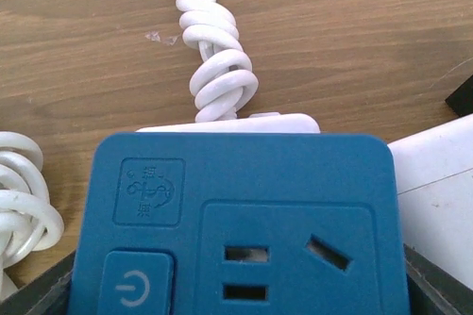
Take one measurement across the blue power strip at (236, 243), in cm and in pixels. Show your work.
True size ~ 5.9 cm
Endpoints: (79, 243), (401, 243)
Apparent size = 401 - 79 = 322 px
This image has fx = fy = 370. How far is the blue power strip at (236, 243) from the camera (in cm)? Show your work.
Depth = focal length * true size / apparent size = 370 * 5.9 / 322 = 6.8 cm
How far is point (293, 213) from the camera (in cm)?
6.7
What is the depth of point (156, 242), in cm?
6.6
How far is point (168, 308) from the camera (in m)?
0.062
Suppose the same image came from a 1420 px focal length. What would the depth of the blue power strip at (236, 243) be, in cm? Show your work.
Depth = focal length * true size / apparent size = 1420 * 5.9 / 322 = 26.0 cm
